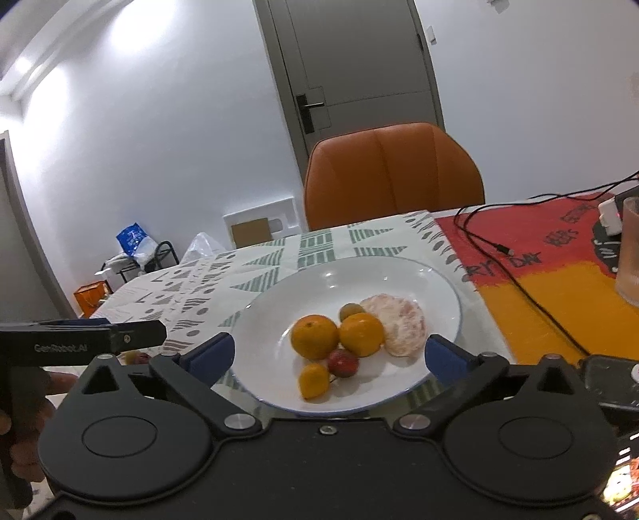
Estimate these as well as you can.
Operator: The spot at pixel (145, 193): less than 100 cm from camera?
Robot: No
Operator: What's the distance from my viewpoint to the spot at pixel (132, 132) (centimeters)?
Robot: 152.5 cm
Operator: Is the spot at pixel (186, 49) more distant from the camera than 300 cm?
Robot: No
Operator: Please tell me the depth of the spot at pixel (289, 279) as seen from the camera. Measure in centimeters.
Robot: 33.3 cm
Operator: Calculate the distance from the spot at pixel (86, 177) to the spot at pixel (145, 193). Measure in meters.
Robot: 0.623 m
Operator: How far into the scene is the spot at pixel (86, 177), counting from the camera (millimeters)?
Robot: 1641 mm
